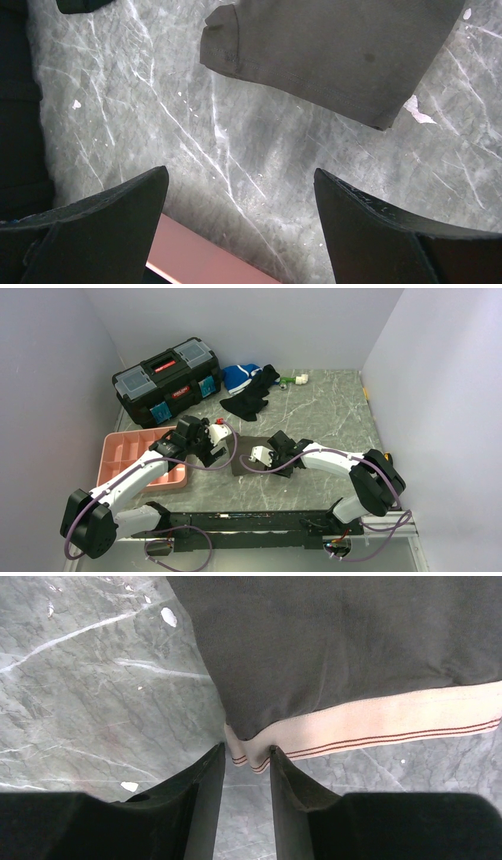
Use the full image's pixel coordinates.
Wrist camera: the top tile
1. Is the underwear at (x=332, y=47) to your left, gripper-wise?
no
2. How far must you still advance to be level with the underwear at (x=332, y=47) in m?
0.133 metres
